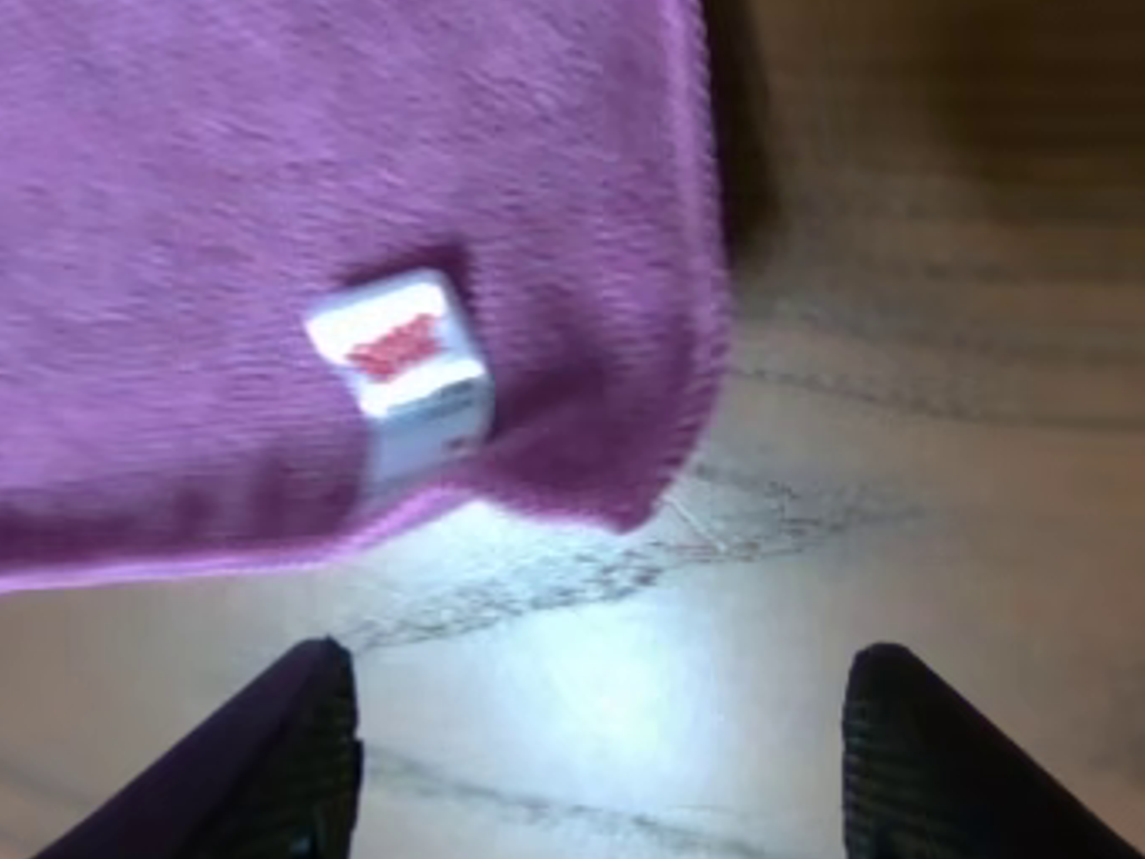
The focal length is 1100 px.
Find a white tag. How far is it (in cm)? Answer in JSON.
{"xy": [388, 328], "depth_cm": 15.8}
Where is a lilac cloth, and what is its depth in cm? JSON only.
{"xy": [75, 35], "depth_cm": 16.1}
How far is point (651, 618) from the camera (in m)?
0.165
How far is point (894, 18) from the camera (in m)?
0.137
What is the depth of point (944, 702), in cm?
8.0
